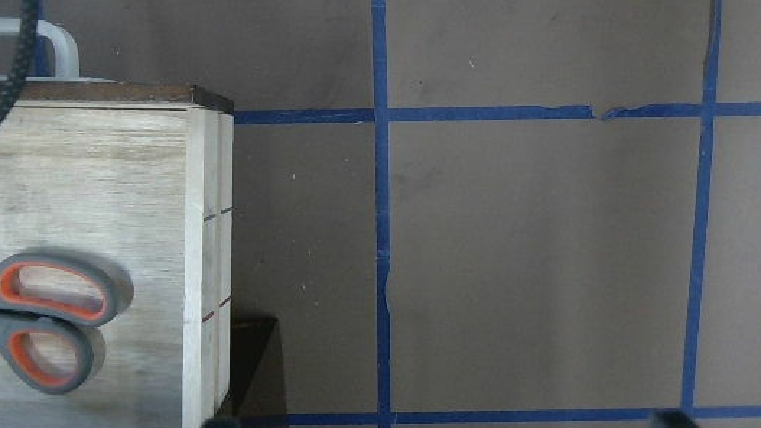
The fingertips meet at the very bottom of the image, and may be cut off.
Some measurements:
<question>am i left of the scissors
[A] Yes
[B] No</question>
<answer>B</answer>
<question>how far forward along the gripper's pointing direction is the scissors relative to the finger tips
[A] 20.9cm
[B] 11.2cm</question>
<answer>A</answer>
